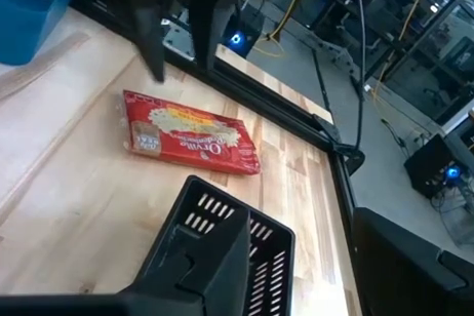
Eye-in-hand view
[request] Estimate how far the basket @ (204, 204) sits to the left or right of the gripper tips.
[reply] left: 0.076 metres
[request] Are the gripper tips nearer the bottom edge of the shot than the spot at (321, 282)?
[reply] no
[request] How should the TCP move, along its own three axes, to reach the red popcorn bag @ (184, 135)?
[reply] left: 0.119 metres, down: 0.041 metres, forward: 0.277 metres
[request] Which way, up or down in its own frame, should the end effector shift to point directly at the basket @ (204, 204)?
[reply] down
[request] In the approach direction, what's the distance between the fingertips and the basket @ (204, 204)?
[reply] about 0.174 metres
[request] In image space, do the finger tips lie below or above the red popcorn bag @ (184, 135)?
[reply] below
